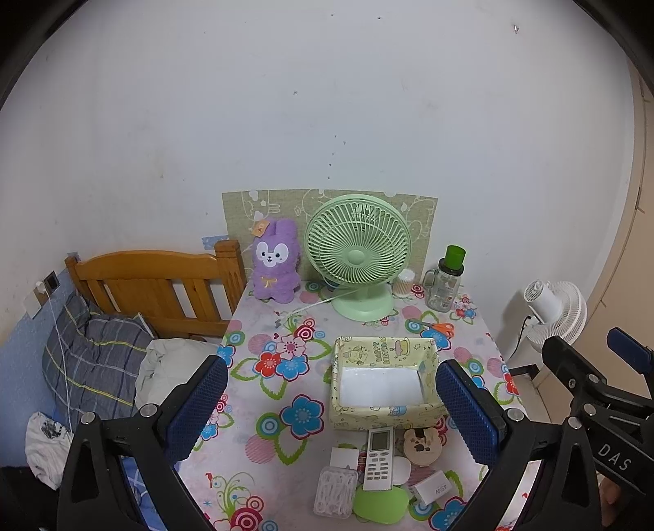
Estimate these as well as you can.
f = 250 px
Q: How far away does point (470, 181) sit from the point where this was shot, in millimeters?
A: 579 mm.
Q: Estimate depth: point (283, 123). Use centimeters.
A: 50.9 cm.
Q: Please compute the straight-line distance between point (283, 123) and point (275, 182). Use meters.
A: 0.157 m.
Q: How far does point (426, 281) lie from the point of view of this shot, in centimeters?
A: 69.9 cm.
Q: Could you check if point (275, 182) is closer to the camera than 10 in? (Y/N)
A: N.
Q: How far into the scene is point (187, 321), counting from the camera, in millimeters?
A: 855 mm.
